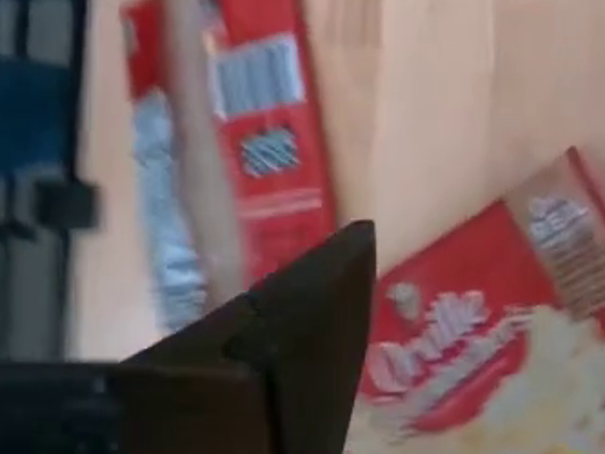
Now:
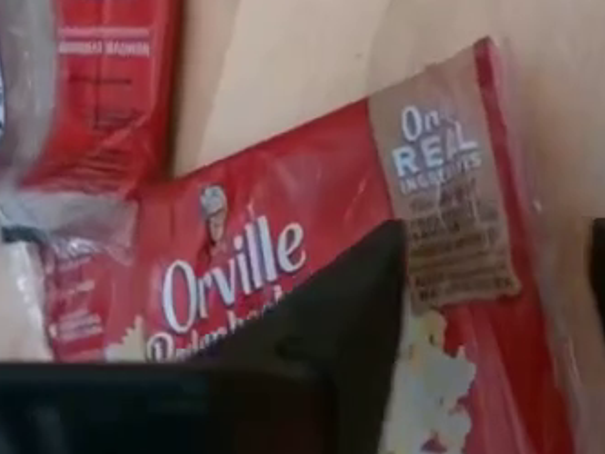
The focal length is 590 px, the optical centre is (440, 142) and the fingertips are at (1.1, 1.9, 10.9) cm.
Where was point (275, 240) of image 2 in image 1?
[459, 306]
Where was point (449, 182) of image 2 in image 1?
[573, 237]
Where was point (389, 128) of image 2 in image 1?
[523, 214]
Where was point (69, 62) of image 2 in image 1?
[255, 225]
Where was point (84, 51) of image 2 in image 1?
[266, 215]
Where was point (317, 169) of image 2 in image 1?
[478, 252]
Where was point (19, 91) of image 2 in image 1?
[214, 256]
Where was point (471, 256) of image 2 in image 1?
[600, 279]
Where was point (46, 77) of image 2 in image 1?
[233, 239]
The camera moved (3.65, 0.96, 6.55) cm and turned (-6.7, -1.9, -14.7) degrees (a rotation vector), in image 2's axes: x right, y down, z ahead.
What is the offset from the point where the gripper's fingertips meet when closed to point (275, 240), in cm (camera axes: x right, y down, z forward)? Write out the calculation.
Match in image 1: (459, 306)
Lens distortion: small
Corrected for the turn = (459, 306) rotated by (6.7, 1.9, 14.7) degrees = (445, 236)
Shift in x = 445 - 275 = 170 px
Pixels from centre = 445 - 440 = 5 px
Depth = (focal length * move right - pixels from centre * move ahead) / shift = (590 * 3.65 - 5 * 6.55) / 170 = (2153.5 - 32.75) / 170 = 2120.75 / 170 = 12.5 cm
Right of the camera = (x - centre x) * depth / focal length = (275 - 440) * 12.5 / 590 = -3.5 cm
Down from the camera = (y - centre y) * depth / focal length = (240 - 142) * 12.5 / 590 = 2.1 cm
Offset = (right, down, depth) - fingertips = (-3.5, 2.1, 12.5) - (1.1, 1.9, 10.9) = (-4.6, 0.2, 1.6) cm
Would closing now pinch that exact spot? maybe
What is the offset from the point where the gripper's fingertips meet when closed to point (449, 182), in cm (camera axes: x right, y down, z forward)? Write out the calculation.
Match in image 1: (573, 237)
Lens distortion: small
Corrected for the turn = (573, 237) rotated by (6.7, 1.9, 14.7) degrees = (572, 201)
Shift in x = 572 - 449 = 123 px
Pixels from centre = 572 - 440 = 132 px
Depth = (focal length * move right - pixels from centre * move ahead) / shift = (590 * 3.65 - 132 * 6.55) / 123 = (2153.5 - 864.6) / 123 = 1288.9 / 123 = 10.5 cm
Right of the camera = (x - centre x) * depth / focal length = (449 - 440) * 10.5 / 590 = 0.2 cm
Down from the camera = (y - centre y) * depth / focal length = (182 - 142) * 10.5 / 590 = 0.7 cm
Offset = (right, down, depth) - fingertips = (0.2, 0.7, 10.5) - (1.1, 1.9, 10.9) = (-0.9, -1.2, -0.4) cm
Would closing now pinch that exact spot? maybe
